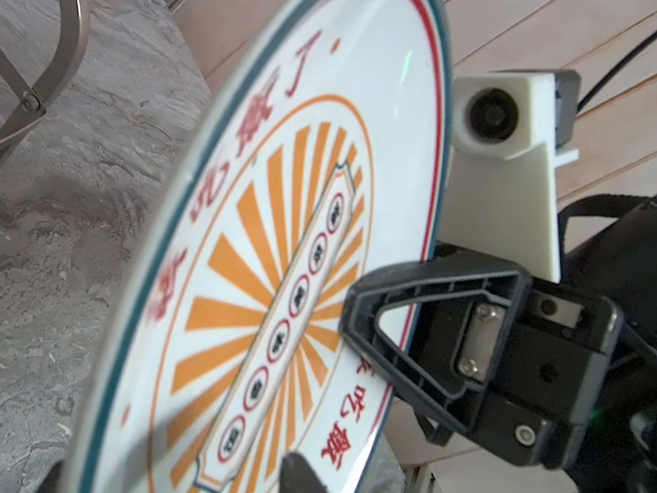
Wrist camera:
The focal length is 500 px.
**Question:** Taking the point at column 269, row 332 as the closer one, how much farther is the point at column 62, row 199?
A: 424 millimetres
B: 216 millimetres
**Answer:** B: 216 millimetres

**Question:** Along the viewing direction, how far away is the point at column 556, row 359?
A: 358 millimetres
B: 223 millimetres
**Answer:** B: 223 millimetres

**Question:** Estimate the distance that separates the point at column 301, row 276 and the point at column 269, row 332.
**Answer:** 17 millimetres

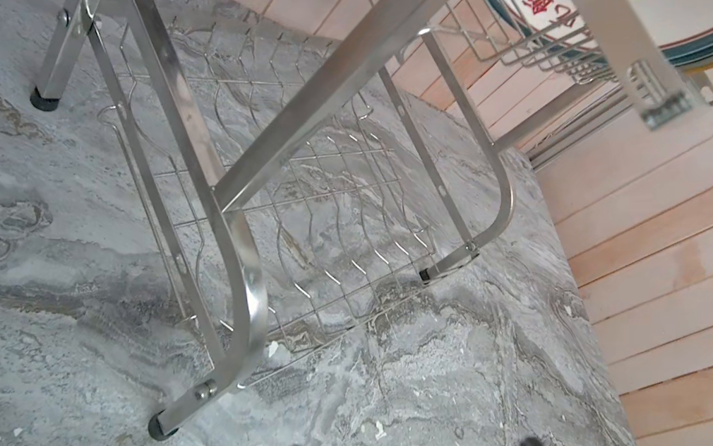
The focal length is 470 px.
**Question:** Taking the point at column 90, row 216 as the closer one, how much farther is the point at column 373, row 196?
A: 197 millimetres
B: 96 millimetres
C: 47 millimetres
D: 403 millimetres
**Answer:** A: 197 millimetres

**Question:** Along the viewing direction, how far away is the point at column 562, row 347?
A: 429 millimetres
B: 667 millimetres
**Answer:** B: 667 millimetres

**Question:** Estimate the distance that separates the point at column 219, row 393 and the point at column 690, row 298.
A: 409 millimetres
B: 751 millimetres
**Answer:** B: 751 millimetres

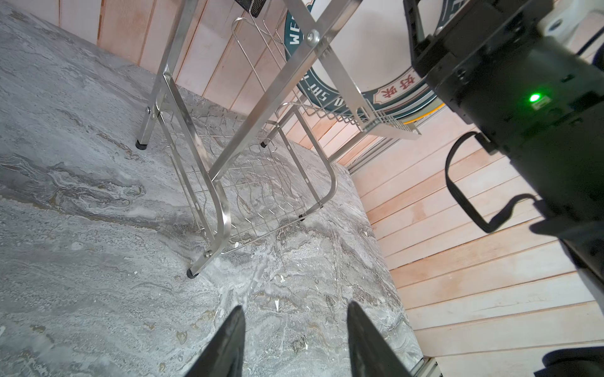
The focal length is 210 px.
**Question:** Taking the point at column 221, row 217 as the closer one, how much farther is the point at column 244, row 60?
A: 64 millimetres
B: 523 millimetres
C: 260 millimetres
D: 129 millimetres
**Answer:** C: 260 millimetres

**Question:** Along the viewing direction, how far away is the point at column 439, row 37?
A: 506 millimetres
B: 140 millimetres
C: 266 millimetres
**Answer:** B: 140 millimetres

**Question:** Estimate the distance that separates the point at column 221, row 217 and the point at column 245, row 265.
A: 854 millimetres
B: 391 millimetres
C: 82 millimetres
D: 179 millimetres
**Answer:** D: 179 millimetres

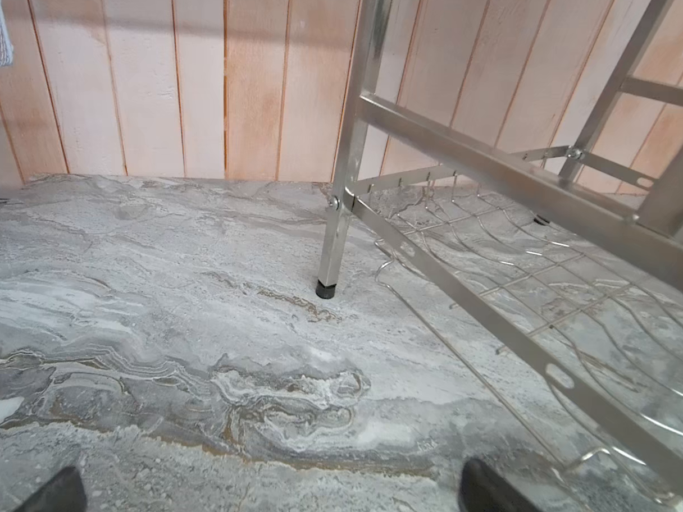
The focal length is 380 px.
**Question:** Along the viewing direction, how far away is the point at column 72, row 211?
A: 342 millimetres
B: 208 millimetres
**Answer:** A: 342 millimetres

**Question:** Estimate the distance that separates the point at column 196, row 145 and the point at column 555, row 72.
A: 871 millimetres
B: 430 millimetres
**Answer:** B: 430 millimetres

